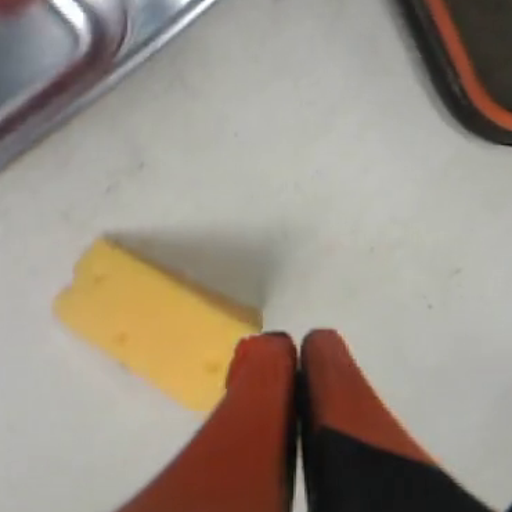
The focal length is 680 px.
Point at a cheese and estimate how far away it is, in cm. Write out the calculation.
Pixel: (172, 331)
Endpoints: (128, 367), (179, 278)
Span in the image = √((179 − 128)² + (367 − 278)²) = 103 px
Actual span ≈ 3.2 cm
Distance = focal length × actual span ÷ span in the image = 680 × 3.2 ÷ 103 = 21.1 cm
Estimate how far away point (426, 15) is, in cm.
25.9
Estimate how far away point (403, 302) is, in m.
0.274
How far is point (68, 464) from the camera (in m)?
0.237
